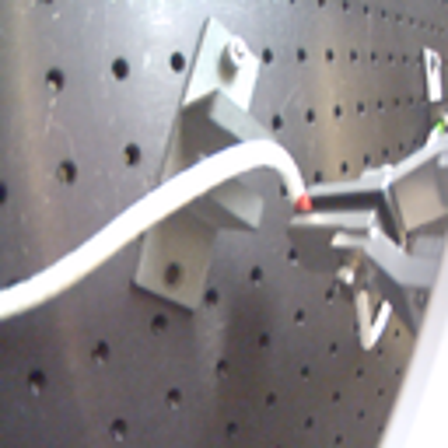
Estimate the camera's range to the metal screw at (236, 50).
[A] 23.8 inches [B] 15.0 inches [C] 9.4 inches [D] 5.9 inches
[D] 5.9 inches
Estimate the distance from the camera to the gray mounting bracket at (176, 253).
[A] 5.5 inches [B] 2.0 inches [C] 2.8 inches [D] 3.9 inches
[A] 5.5 inches
